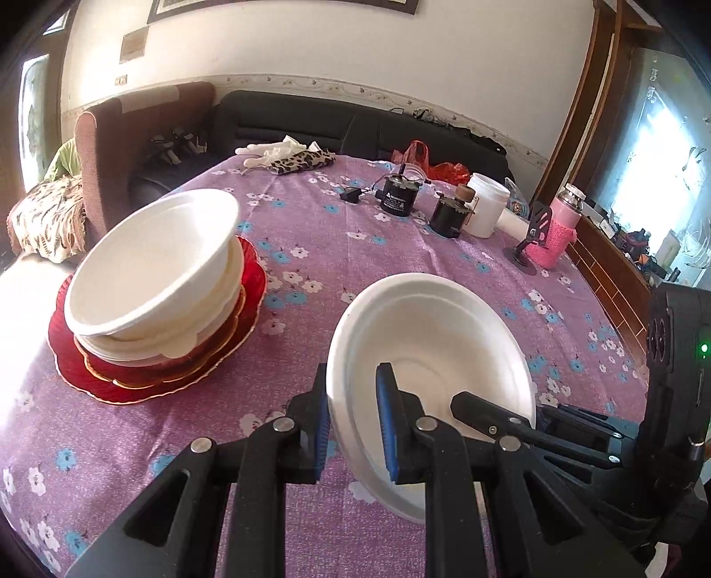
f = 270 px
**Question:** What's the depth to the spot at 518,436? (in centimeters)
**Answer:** 10.3 centimeters

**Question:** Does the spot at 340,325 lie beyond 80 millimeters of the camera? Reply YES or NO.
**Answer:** YES

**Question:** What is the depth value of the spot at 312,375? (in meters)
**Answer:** 0.208 meters

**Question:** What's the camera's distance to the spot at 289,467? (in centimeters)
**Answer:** 6.6 centimeters

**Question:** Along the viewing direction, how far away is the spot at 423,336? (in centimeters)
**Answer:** 16.2 centimeters

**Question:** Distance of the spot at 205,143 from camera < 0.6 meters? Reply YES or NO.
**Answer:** NO

